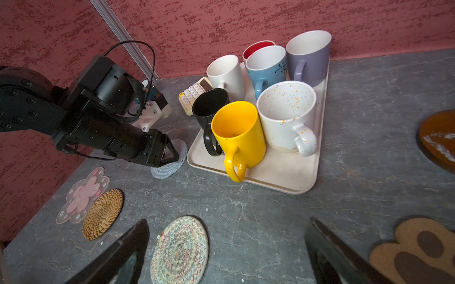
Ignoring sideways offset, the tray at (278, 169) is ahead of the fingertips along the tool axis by 17.2 cm.
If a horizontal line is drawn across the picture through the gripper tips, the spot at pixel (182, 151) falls above it.
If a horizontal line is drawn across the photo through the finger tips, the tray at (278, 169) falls above it.
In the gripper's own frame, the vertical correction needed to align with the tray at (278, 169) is 9.2 cm down.
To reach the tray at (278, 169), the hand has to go right.
